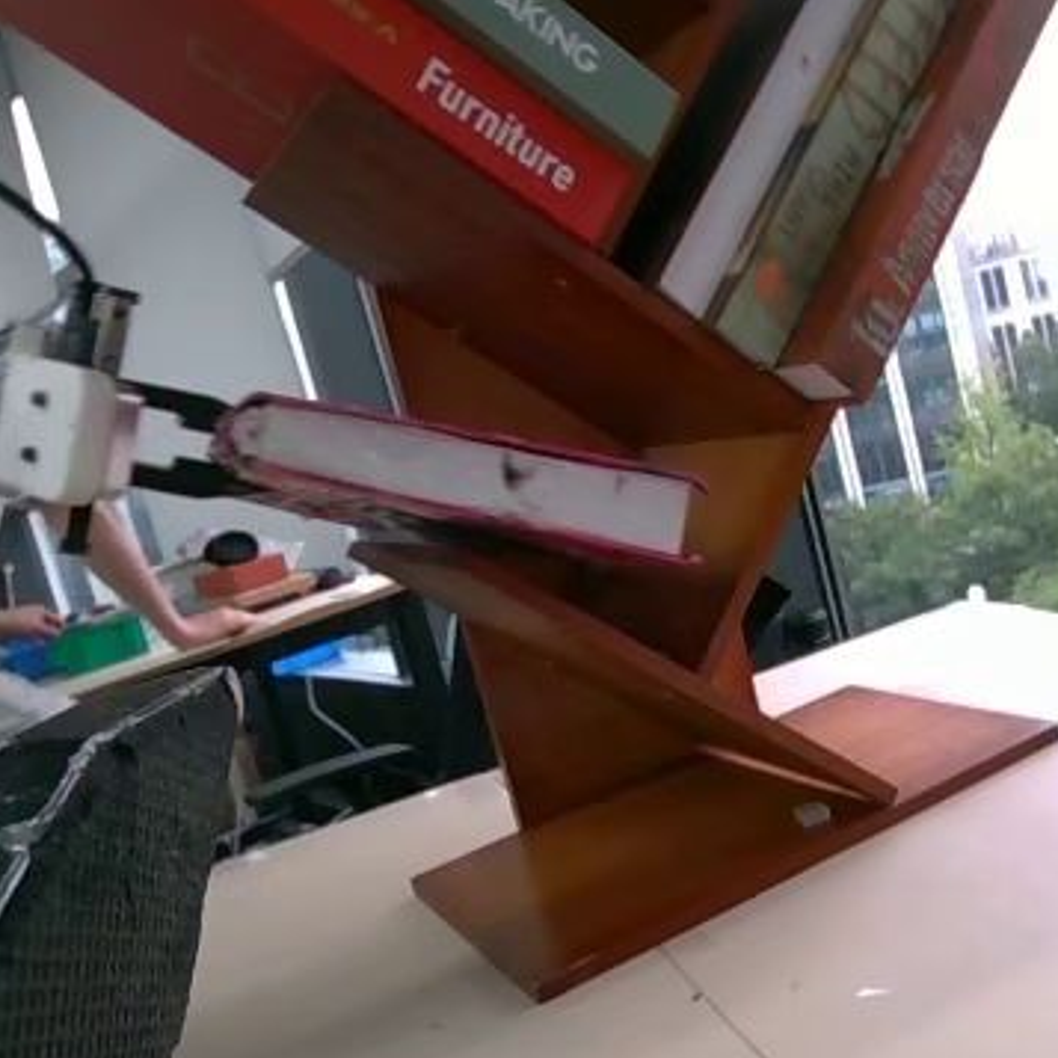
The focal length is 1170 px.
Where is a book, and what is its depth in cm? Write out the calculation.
Location: (312, 460)
Edges: (216, 440), (681, 528)
Apparent span = sqrt((681 - 216)**2 + (528 - 440)**2) = 473 px
Physical span ~ 16.5 cm
Distance from the camera = focal length * physical span / apparent span = 1170 * 16.5 / 473 = 40.8 cm
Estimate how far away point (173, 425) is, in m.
0.483
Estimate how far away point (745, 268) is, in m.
0.438
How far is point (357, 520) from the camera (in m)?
0.441
